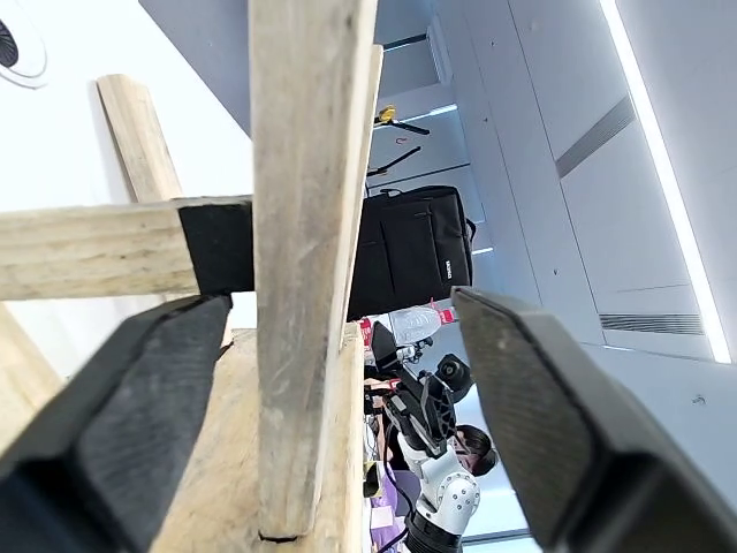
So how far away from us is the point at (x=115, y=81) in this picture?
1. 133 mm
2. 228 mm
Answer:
2.
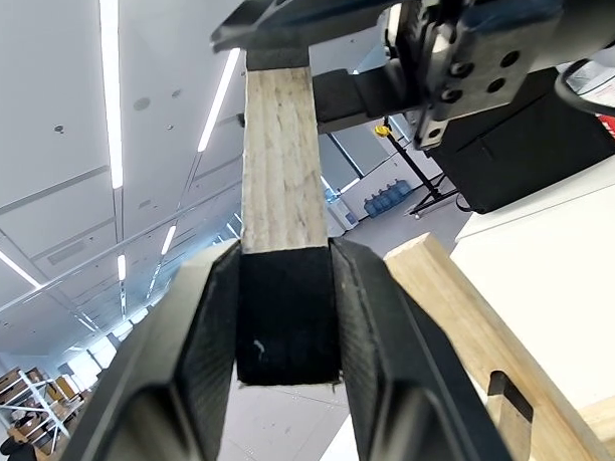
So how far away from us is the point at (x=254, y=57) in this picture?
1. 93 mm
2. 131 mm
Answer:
2.
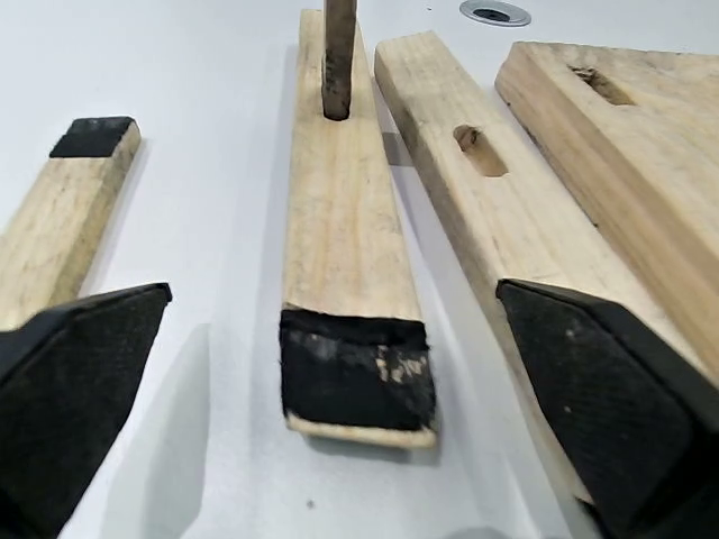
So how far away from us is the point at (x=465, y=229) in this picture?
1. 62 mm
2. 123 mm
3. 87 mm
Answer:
2.
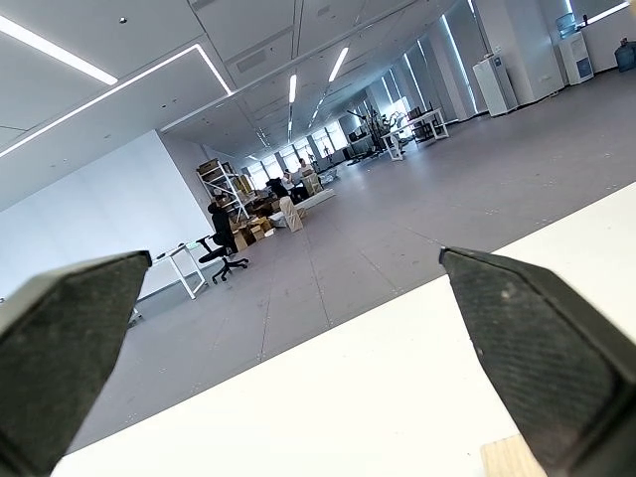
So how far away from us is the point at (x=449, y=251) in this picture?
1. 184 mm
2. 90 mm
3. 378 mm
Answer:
2.
